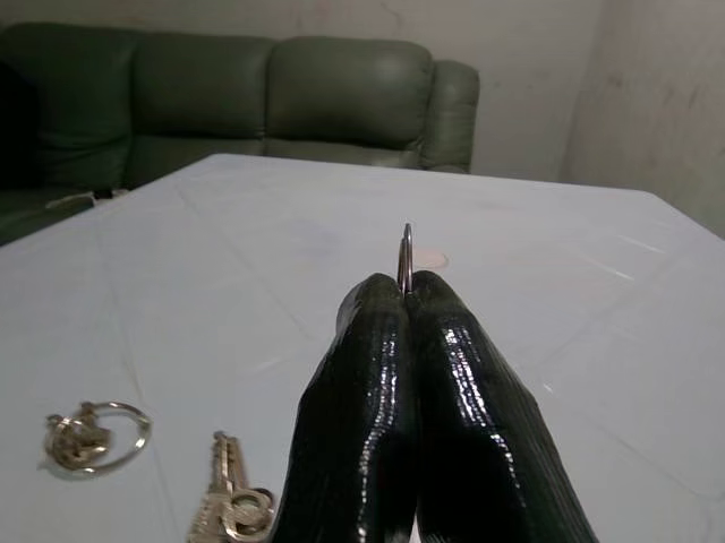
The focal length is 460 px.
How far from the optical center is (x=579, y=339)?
343mm

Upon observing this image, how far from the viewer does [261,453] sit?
22.6 cm

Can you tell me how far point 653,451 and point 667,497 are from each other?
2.9 cm

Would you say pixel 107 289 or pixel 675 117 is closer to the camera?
pixel 107 289

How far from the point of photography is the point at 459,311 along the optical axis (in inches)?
2.95

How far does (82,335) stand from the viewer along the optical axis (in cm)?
30.7

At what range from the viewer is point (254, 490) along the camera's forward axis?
8.08 inches

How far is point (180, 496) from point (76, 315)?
190 mm

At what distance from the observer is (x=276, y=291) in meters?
0.381

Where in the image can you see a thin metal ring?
(407, 257)

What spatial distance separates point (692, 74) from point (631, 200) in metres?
0.359

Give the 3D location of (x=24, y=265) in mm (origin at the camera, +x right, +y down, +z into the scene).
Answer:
(-291, -1, 393)

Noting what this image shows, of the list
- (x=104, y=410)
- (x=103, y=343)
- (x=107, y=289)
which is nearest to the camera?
(x=104, y=410)

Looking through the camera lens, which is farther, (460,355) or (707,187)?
(707,187)

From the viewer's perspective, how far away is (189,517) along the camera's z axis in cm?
19.4

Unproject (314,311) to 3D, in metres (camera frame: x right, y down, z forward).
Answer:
(-0.038, 0.035, 0.355)

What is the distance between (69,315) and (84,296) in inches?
1.08

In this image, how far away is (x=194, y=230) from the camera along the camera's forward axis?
493 millimetres
